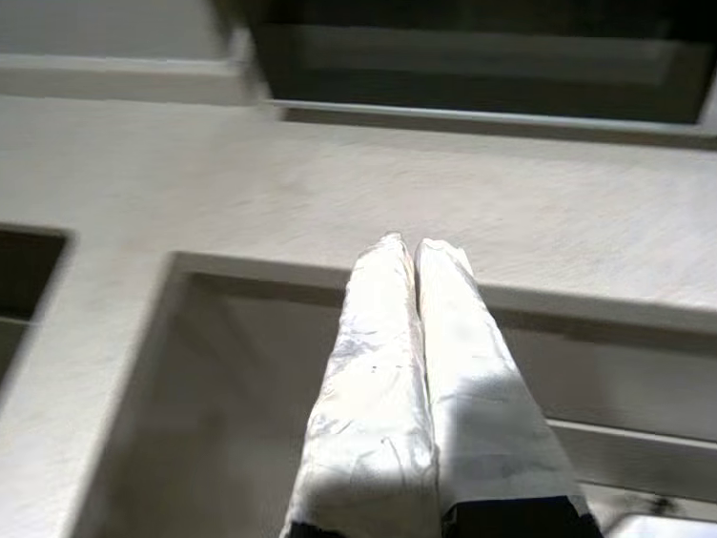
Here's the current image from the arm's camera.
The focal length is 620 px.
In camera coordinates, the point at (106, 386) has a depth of 0.500 meters.
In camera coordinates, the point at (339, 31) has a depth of 0.492 meters.
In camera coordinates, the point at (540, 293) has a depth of 0.480 meters.
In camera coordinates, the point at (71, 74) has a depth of 0.652 meters.
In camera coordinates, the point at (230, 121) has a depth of 0.614 meters.
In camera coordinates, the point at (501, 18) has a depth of 0.450 meters.
